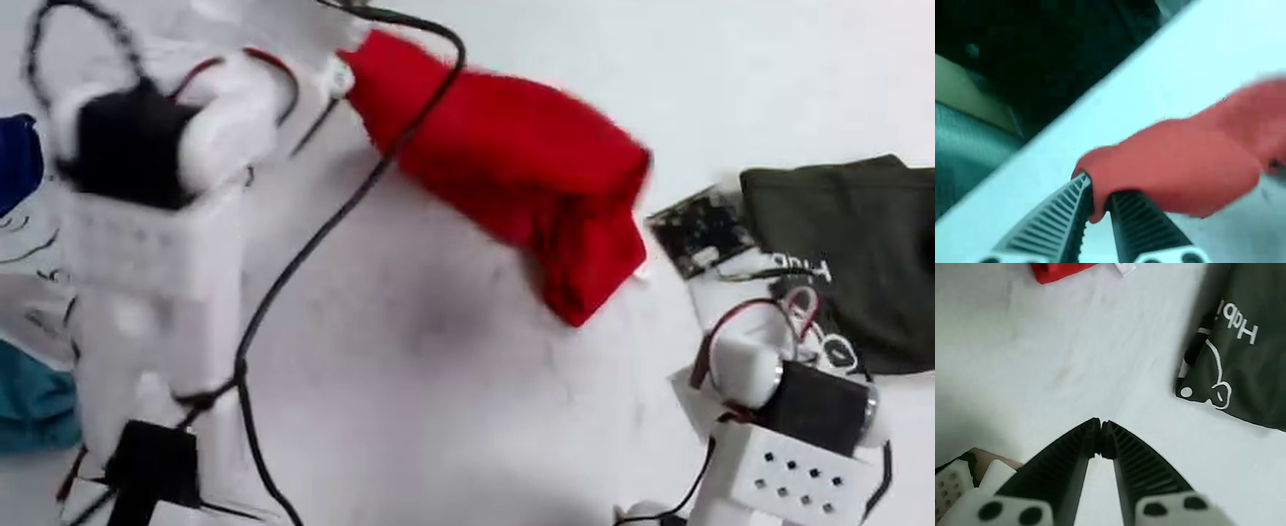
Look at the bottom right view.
Seen from the camera, which is farther off, the surface at <1032, 320> or the surface at <1232, 515>? Return JSON.
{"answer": "surface at <1232, 515>"}

What is the distance between the camera and the green shirt at <1247, 356>? In millimetres, please. Return JSON.
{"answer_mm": 232}

Figure out whether the surface at <1077, 352> or the surface at <1205, 419> is nearer the camera. Return JSON.
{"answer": "surface at <1077, 352>"}

